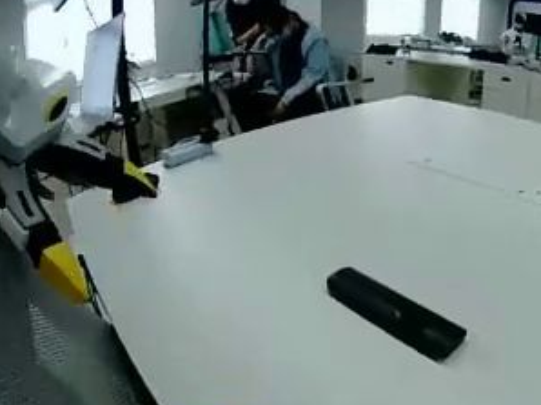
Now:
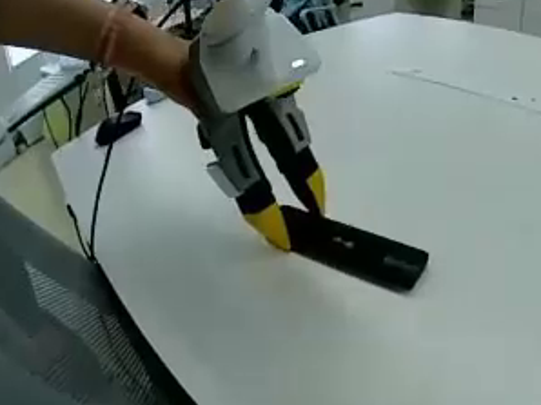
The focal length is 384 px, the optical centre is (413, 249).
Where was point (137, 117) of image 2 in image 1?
[154, 179]
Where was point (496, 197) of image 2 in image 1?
[504, 293]
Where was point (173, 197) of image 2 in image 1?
[191, 269]
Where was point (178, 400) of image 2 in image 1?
out of view
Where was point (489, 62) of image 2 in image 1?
[497, 152]
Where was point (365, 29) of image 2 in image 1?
[378, 114]
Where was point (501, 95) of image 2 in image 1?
[510, 187]
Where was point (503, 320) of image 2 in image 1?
out of view
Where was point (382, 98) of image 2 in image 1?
[395, 188]
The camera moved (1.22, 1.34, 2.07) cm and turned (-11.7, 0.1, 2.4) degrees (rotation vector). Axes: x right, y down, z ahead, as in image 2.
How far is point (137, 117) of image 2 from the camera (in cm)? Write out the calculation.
In image 1: (154, 179)
Lens distortion: too large to triangulate
Estimated depth ≈ 53.1 cm
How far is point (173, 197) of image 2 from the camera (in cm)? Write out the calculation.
In image 1: (191, 269)
Lens distortion: too large to triangulate
Estimated depth ≈ 38.0 cm
